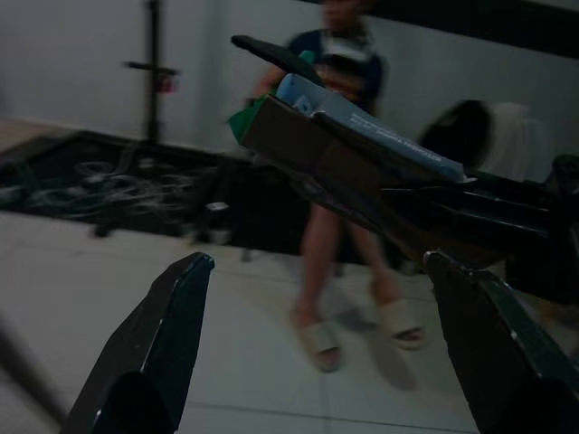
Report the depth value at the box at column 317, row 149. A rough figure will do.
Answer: I'd say 16 cm.
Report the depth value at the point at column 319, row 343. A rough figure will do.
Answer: I'd say 106 cm.
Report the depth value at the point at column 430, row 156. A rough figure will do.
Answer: I'd say 15 cm.
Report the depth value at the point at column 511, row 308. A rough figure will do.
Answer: I'd say 8 cm.
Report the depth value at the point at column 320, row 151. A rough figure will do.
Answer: I'd say 16 cm.
